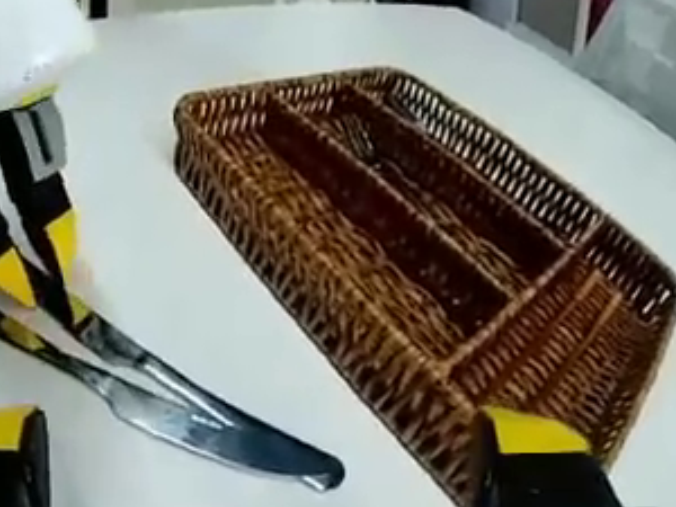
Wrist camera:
As seen in the photo, which lies farther from the camera: the point at (436, 77) or the point at (314, 163)?
The point at (436, 77)
As seen in the photo, which lies farther from the camera: the point at (485, 442) or the point at (408, 267)?
The point at (408, 267)
As seen in the photo, which lies farther from the camera: the point at (314, 84) or the point at (487, 341)?
The point at (314, 84)
Can you tell how far the point at (361, 100) is from the camera?
0.401 m
In three-dimensional space, how far apart are the point at (436, 77) and the point at (485, 442)?
0.592 m
Not the pixel distance, the real one: how far is the point at (487, 341) from the point at (314, 163)?
0.179 m
Using depth, how far is the point at (408, 267) from the point at (361, 100)?
0.172 m
